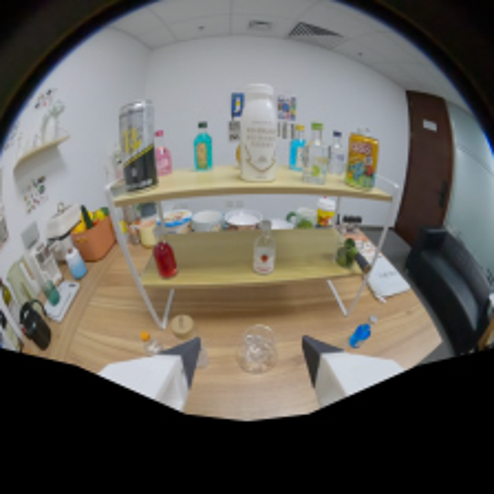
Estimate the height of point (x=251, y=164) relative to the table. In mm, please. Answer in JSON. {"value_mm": 358}
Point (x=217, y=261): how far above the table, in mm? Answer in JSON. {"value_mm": 160}
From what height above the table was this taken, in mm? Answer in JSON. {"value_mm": 398}
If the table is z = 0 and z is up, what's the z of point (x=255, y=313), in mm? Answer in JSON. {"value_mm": 0}
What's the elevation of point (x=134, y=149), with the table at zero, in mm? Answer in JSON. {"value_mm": 399}
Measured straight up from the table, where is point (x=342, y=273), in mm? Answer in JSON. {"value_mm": 161}
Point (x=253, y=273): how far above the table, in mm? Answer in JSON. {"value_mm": 160}
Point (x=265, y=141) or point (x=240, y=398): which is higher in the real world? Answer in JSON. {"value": "point (x=265, y=141)"}
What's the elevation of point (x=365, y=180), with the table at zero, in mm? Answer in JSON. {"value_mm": 350}
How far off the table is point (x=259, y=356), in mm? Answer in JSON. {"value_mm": 68}
